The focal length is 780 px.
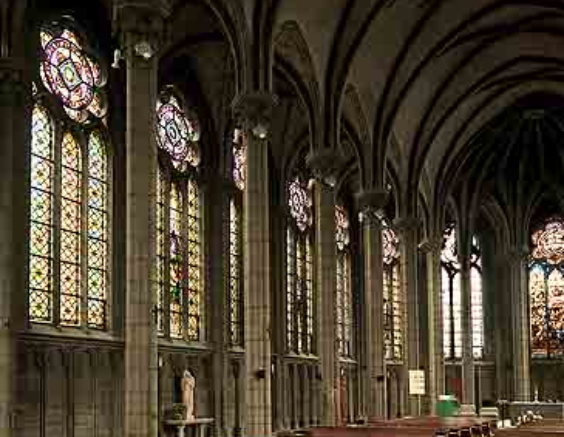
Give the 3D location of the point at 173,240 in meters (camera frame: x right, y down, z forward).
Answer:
(-3.24, 0.66, 23.06)

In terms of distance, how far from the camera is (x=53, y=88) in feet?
61.8

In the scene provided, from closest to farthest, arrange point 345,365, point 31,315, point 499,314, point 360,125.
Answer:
point 31,315 → point 360,125 → point 345,365 → point 499,314

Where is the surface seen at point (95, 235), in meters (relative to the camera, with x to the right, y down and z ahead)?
(-4.80, 0.44, 19.68)

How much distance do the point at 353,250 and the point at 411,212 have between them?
165 inches

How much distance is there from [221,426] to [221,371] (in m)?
1.77

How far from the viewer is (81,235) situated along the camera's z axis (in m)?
19.1

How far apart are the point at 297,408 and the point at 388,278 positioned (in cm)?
1234

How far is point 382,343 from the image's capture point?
28.0 m

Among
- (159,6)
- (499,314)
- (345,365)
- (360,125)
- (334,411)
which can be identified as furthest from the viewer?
(499,314)

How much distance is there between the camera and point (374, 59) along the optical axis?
1062 inches

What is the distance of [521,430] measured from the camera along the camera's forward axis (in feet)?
66.4

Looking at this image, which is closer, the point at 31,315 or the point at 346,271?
the point at 31,315

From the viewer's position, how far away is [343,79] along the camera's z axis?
23.4 m

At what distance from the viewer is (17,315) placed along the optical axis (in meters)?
16.3

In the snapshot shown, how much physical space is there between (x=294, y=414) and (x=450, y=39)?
14574 millimetres

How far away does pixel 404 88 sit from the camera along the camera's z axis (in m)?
28.2

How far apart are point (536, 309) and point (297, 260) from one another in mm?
20906

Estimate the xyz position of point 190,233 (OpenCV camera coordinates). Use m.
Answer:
(-2.84, 0.49, 24.01)

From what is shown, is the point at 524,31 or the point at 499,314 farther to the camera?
the point at 499,314

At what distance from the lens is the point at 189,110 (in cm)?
2439

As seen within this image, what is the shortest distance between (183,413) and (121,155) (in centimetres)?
712

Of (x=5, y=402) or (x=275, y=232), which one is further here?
(x=275, y=232)
